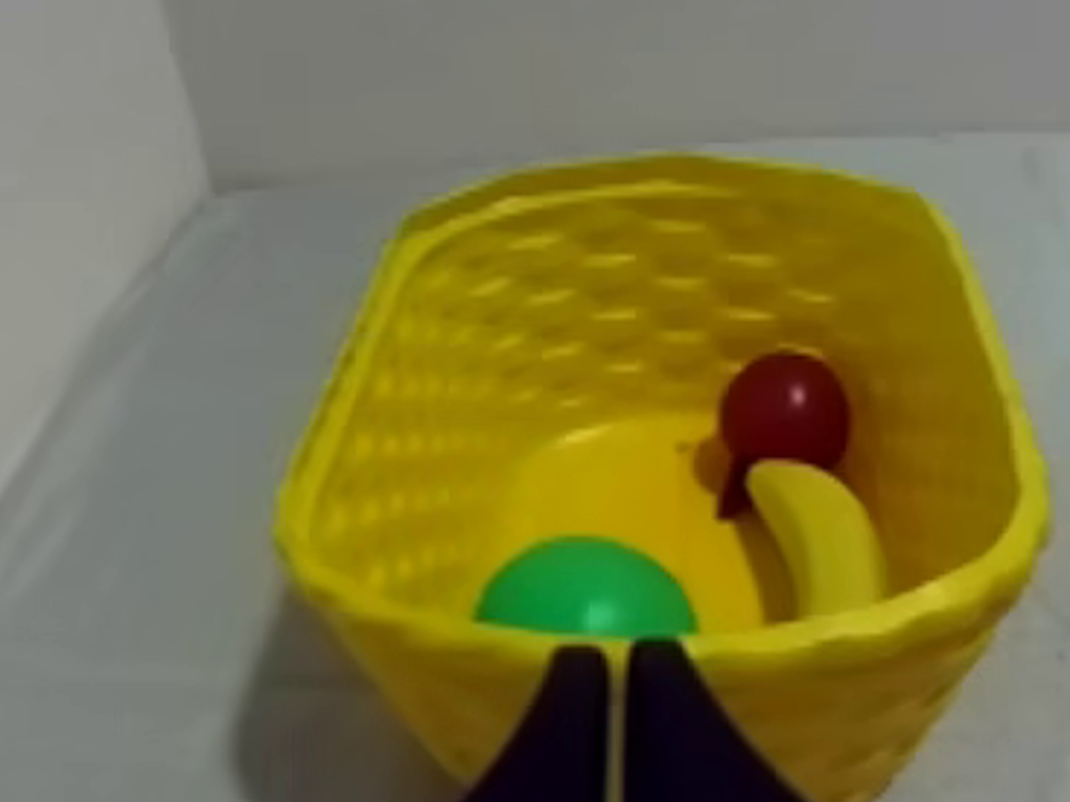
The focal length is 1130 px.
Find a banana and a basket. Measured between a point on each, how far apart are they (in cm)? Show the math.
Banana: pixel (817, 517), depth ≈ 35.8 cm
Basket: pixel (593, 281), depth ≈ 44.9 cm
Gap in the image plane ≈ 11.3 cm
Depth gap = 44.9 - 35.8 = 9.1 cm
Distance = √(gap in the image plane² + depth gap²) = √(11.3² + 9.1²) = 14.5 cm
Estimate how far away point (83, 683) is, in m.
0.407
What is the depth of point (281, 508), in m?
0.285
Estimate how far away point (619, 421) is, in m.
0.474
